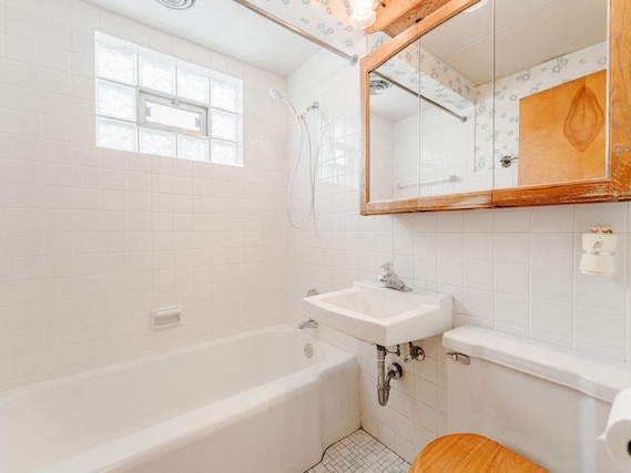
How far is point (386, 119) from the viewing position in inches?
56.1

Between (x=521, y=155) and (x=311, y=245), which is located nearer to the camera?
(x=521, y=155)

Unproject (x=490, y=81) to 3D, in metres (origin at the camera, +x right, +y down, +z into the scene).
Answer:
(0.64, -0.57, 1.03)

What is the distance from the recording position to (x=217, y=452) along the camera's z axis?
111 centimetres

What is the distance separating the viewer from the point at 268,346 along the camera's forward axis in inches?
81.3

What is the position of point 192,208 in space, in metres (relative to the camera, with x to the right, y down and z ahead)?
(-0.78, -0.18, 1.84)

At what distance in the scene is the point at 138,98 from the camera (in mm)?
1723

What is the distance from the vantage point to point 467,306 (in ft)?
3.82

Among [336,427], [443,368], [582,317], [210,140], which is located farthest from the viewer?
[210,140]

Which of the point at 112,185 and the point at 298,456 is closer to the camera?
the point at 298,456

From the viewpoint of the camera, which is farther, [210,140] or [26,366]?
[210,140]

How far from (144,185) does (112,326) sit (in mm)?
806

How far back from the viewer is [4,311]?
4.42 feet

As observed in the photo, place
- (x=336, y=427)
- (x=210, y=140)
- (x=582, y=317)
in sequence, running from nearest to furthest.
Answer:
(x=582, y=317) < (x=336, y=427) < (x=210, y=140)

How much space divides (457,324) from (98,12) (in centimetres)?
238

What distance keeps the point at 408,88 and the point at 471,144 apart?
1.46 ft

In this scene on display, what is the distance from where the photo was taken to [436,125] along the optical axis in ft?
4.01

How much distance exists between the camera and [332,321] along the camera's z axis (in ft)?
3.76

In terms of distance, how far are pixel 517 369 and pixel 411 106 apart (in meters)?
1.12

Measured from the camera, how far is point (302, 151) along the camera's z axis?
2.08 meters

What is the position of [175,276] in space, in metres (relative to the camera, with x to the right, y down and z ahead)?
(-0.86, 0.25, 1.79)

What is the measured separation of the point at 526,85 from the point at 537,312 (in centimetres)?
77

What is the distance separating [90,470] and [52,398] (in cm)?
77
